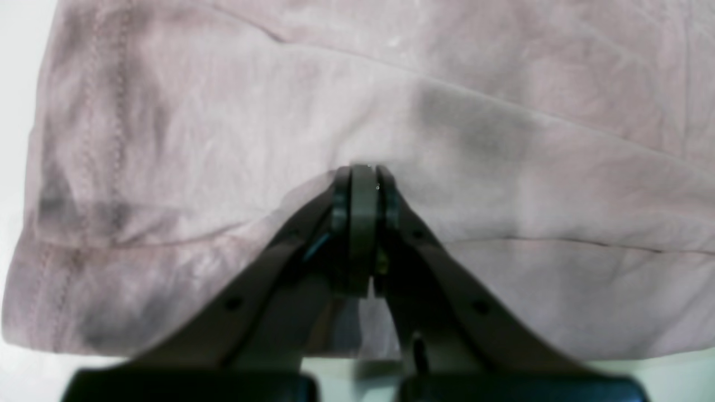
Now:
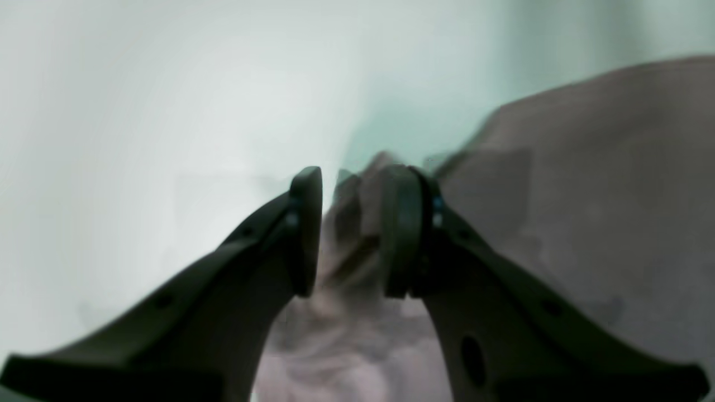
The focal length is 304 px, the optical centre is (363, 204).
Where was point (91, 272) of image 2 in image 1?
out of view
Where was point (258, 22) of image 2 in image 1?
out of view
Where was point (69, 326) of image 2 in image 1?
out of view
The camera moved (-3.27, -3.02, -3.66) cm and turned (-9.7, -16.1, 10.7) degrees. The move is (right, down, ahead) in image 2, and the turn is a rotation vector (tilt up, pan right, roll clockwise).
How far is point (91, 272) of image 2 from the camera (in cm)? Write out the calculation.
In image 1: out of view, so can't triangulate
Depth ≈ 15.8 cm
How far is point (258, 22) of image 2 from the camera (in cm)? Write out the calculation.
In image 1: out of view, so can't triangulate
Depth ≈ 13.7 cm
